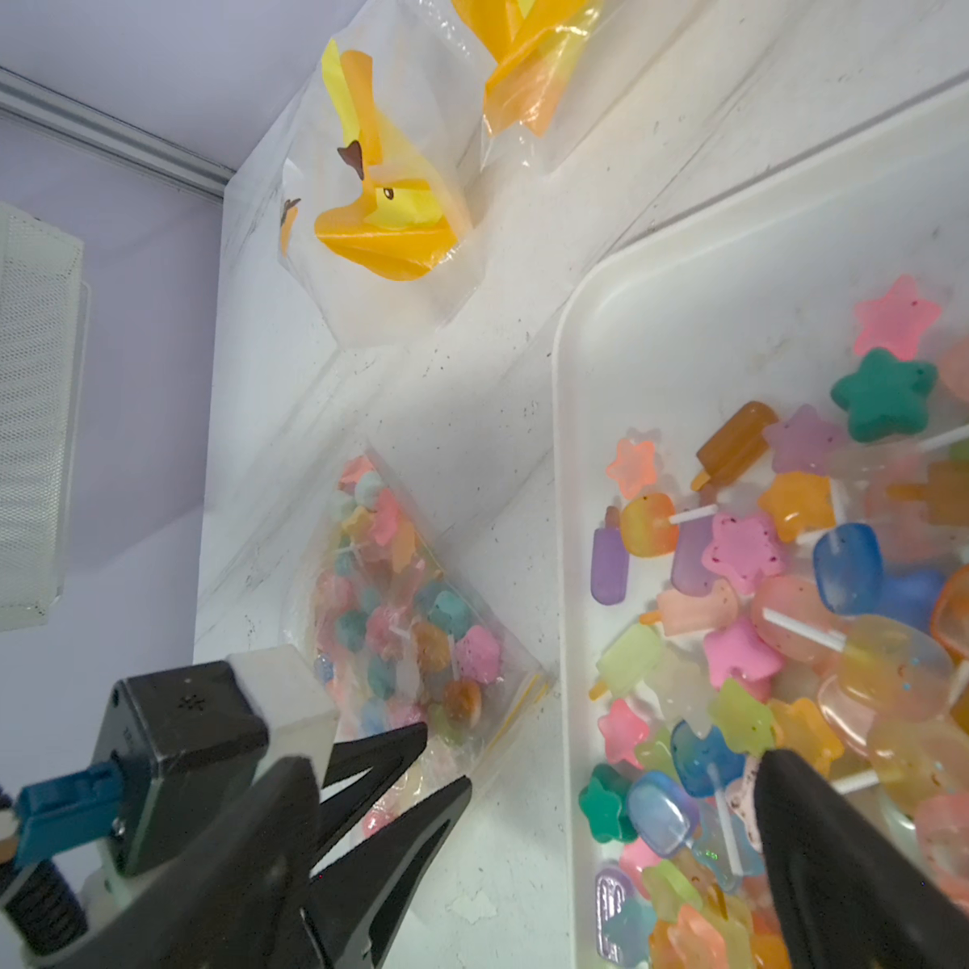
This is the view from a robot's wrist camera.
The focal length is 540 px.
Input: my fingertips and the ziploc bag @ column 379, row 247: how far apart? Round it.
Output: 26 cm
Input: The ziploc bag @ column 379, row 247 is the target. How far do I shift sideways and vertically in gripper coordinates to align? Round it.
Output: left by 8 cm, up by 6 cm
